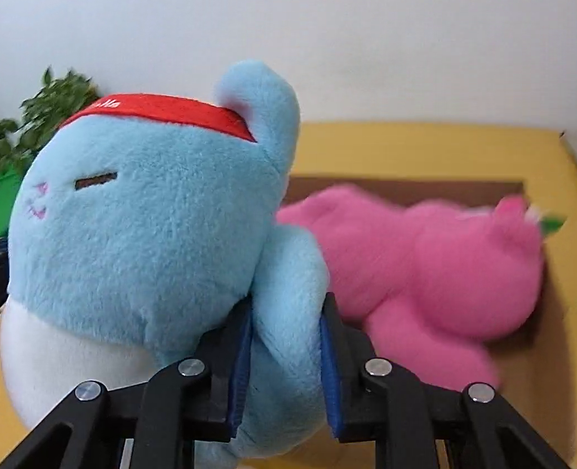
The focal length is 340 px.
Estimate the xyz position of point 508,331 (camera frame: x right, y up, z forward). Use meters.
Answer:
(0.199, -0.092, 0.256)

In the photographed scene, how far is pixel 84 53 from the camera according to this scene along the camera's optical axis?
0.964 metres

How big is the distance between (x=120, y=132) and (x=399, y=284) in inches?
10.41

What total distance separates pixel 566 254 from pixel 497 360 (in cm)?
21.5

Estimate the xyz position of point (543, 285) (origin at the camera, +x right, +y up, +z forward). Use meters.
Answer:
(0.247, -0.054, 0.262)

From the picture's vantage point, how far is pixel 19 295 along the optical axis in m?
0.079

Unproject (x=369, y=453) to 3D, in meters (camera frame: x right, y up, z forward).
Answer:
(0.068, -0.186, 0.241)

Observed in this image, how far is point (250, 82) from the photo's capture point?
9.7 cm

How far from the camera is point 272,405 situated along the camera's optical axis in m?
0.096

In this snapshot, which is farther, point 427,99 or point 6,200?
point 6,200

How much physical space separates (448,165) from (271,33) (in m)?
0.543

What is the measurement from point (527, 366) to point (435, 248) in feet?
0.533

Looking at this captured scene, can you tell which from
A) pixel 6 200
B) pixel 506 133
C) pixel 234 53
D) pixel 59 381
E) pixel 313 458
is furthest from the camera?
pixel 6 200

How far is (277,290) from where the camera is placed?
0.103 meters

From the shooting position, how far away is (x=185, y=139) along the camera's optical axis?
0.297 feet

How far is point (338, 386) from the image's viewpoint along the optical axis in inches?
2.85

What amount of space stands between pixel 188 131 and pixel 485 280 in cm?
25.7

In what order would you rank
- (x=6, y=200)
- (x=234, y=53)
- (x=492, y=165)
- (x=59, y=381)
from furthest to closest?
1. (x=6, y=200)
2. (x=234, y=53)
3. (x=492, y=165)
4. (x=59, y=381)

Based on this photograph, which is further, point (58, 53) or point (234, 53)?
point (58, 53)

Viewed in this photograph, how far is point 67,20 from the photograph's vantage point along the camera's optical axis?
889 mm

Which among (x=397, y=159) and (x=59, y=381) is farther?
(x=397, y=159)

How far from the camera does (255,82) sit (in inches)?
3.83
